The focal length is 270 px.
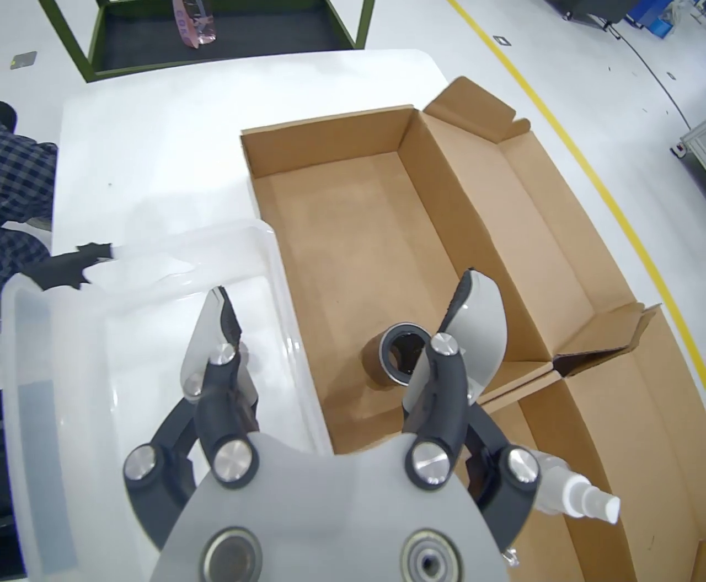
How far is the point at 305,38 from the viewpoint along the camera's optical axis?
73.0 centimetres

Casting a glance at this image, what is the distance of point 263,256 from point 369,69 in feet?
1.274

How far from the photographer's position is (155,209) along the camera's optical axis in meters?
0.305

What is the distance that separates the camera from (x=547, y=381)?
0.218m

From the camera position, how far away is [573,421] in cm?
21.9

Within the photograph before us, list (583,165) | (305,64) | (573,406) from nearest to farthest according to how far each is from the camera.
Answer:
(573,406) < (305,64) < (583,165)

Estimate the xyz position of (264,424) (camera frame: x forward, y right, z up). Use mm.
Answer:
(246, -74, -139)

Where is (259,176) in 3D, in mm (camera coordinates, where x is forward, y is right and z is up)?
(327, -103, 126)

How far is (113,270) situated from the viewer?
200mm

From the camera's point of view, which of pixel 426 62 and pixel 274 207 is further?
pixel 426 62

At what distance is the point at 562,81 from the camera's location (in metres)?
1.629

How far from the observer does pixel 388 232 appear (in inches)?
12.72

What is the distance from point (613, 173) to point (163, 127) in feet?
6.896

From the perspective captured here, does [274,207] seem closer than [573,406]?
No

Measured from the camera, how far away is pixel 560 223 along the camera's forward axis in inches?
14.77

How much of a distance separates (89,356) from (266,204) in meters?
0.236

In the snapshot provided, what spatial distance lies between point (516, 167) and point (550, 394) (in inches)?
13.48

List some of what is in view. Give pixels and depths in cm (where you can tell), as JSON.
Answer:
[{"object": "white spray bottle", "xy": [573, 495], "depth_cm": 14.4}, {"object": "clear plastic bin", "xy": [297, 352]}, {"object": "dark cylindrical bushing", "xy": [400, 356], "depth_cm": 25.7}]
